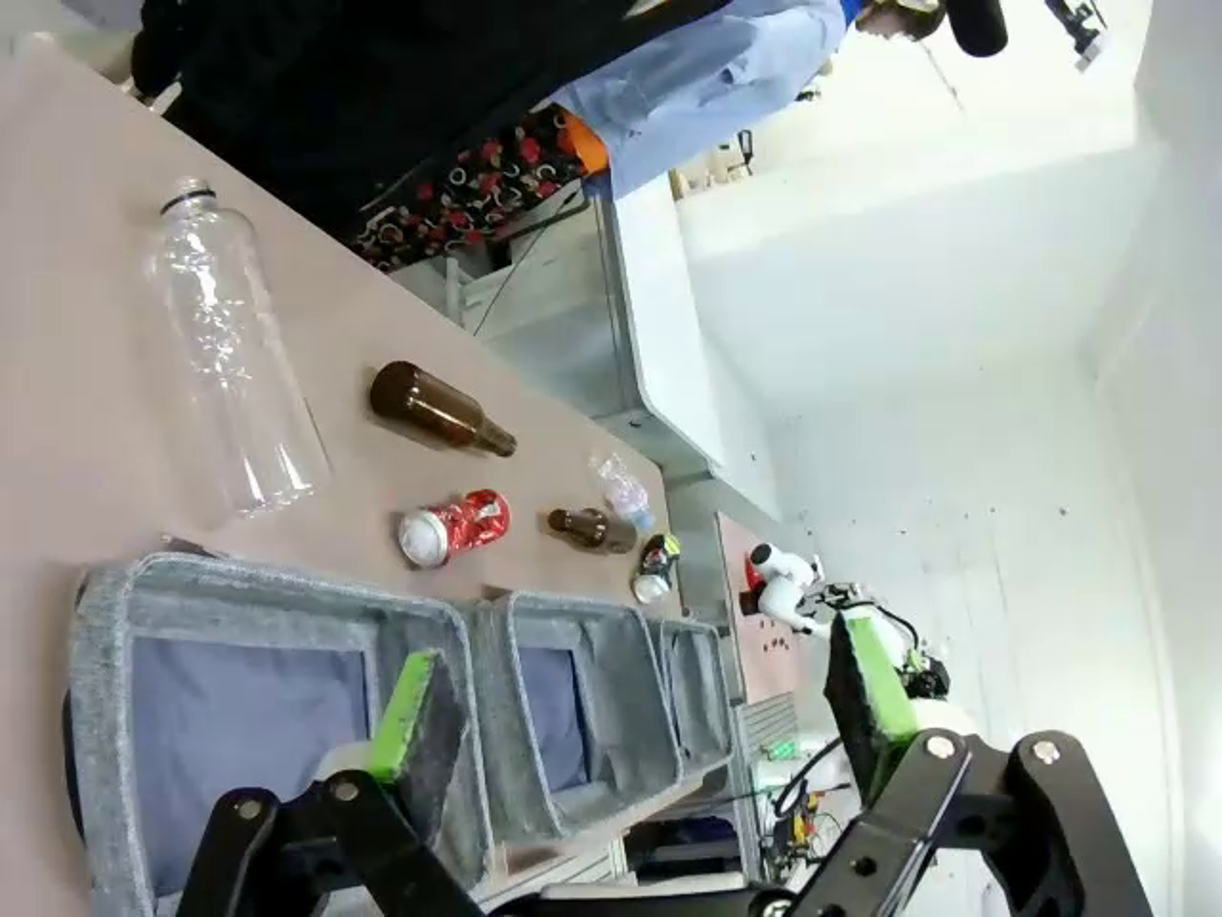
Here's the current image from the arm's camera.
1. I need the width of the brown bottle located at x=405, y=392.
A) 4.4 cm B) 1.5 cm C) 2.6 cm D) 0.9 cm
A) 4.4 cm
